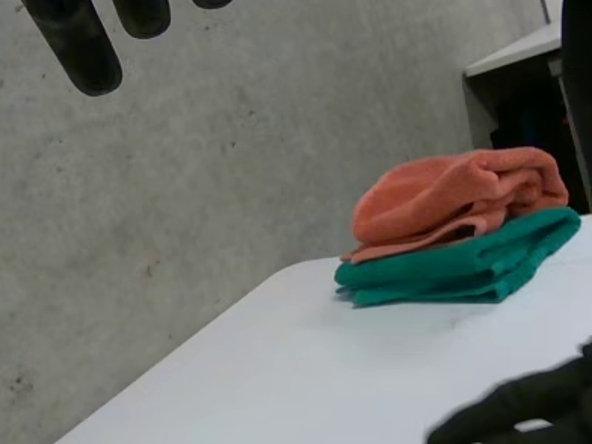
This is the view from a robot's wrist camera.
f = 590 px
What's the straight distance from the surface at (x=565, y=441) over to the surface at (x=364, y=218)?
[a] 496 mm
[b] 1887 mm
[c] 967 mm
a
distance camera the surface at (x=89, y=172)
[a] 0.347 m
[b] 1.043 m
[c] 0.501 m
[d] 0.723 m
d
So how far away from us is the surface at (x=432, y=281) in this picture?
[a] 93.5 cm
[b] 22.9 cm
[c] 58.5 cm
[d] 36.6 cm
c
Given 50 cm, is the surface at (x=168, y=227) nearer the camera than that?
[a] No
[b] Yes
a
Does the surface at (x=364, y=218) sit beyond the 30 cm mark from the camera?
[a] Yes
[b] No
a
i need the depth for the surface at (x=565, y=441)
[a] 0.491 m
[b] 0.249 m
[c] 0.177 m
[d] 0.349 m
c
